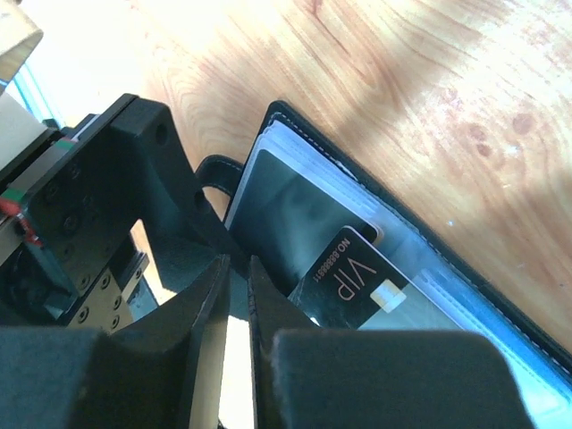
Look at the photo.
Q: Measure how much further back the surface at (53,24) is relative to the surface at (144,82).
A: 0.110 m
B: 0.073 m
A: B
Q: How far off is the surface at (53,24) from the surface at (43,312)?
A: 0.138 m
B: 0.285 m
C: 0.587 m
A: B
Q: For this image, is the camera closer to the surface at (378,122) or not, when compared with the surface at (197,78)?
A: Yes
B: No
A: A
